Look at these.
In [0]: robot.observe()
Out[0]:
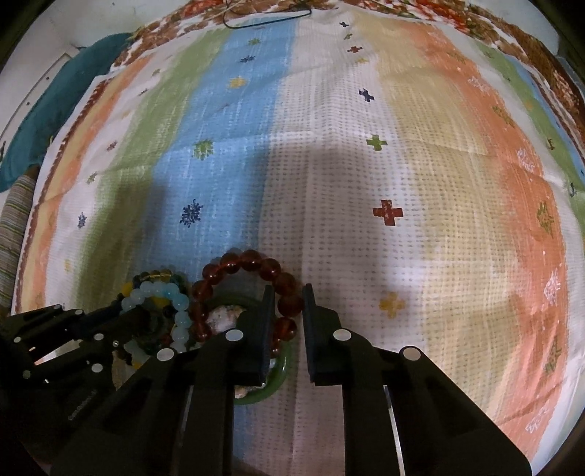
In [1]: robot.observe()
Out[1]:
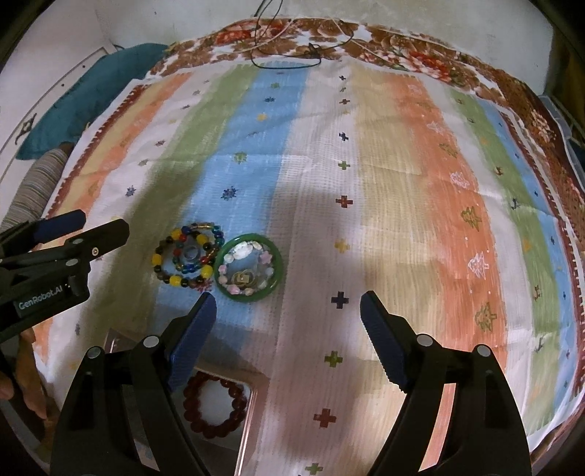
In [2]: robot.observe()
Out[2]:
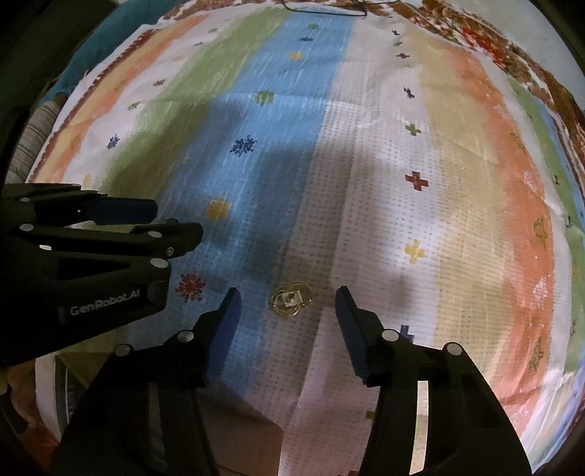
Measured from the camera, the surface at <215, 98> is 192mm away.
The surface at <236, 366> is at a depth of 122mm.
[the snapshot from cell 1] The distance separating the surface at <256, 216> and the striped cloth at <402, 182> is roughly 191mm.
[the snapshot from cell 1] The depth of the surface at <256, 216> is 253mm.
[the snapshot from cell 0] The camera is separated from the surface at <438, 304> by 112mm.
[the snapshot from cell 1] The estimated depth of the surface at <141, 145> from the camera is 342mm.
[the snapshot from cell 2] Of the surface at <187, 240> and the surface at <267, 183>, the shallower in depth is the surface at <187, 240>.
